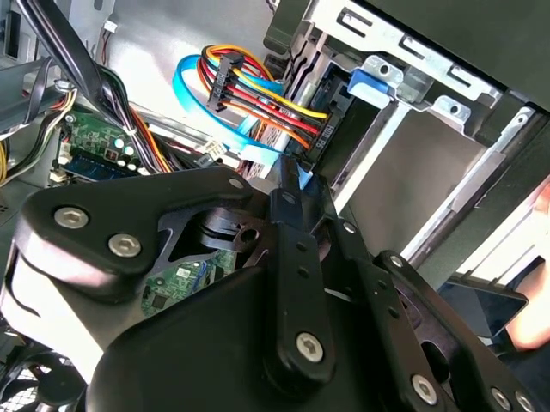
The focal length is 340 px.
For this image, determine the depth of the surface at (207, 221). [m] The depth is 0.106 m.
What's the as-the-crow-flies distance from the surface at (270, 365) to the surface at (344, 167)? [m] 0.115 m
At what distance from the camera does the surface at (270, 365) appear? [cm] 6.3 cm or so.
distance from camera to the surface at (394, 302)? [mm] The depth is 89 mm.
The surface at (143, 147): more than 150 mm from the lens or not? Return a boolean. True
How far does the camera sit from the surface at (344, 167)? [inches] Its depth is about 6.4 in.
